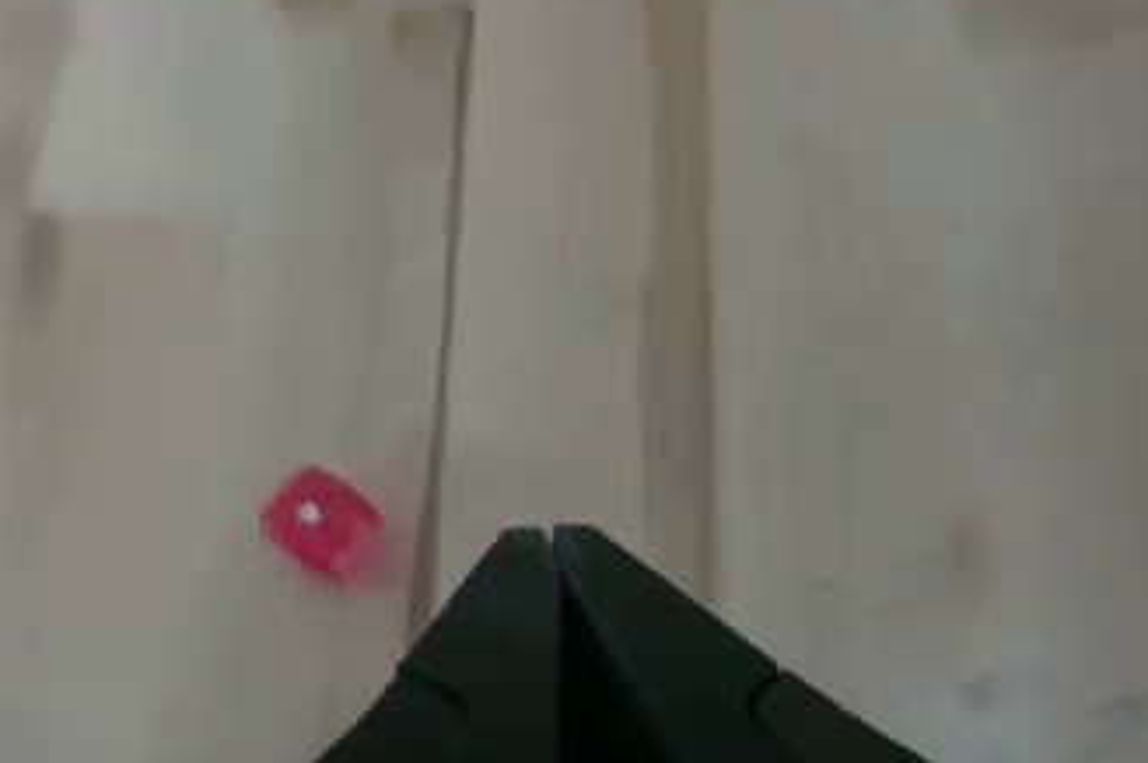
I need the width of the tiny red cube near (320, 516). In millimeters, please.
20 millimeters
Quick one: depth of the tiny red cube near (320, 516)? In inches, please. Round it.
7 inches
